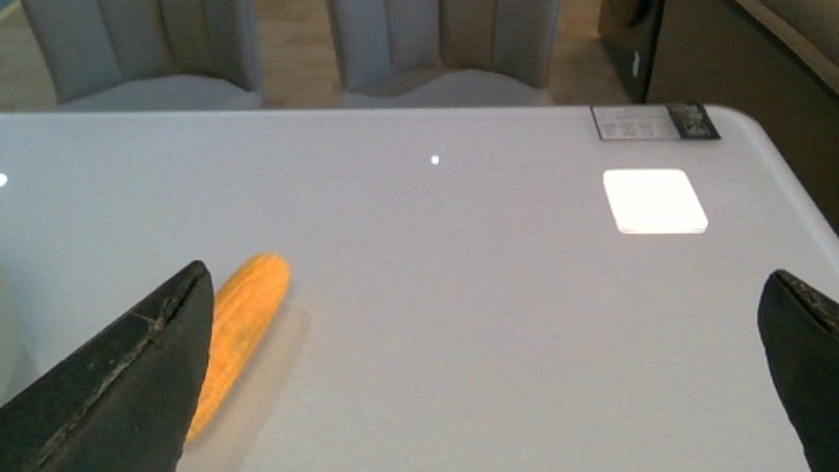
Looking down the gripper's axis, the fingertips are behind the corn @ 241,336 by 26 centimeters.
